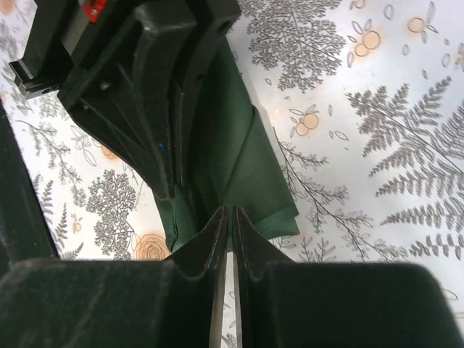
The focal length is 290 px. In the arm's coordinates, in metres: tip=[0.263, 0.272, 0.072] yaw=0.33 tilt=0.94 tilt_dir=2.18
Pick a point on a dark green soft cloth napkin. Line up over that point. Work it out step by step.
Dark green soft cloth napkin: at (234, 170)
Where the gripper would land: (256, 206)
Error right in the image ≈ -0.015 m
Error up in the image ≈ 0.024 m
Image right, in the arm's axes = (cos(yaw), sin(yaw)) = (cos(0.33), sin(0.33)) = (0.946, 0.324)
Image up, in the arm's axes = (-sin(yaw), cos(yaw)) = (-0.324, 0.946)
Move = error right × image right + error up × image up = -0.015 × (0.946, 0.324) + 0.024 × (-0.324, 0.946) = (-0.022, 0.018) m
Goal = tip + move = (0.263, 0.272) + (-0.022, 0.018) = (0.241, 0.290) m
Length of the move = √((-0.022)² + 0.018²) = 0.028 m
Lined up already (within 0.02 m)? 0.028 ≥ 0.02, so no
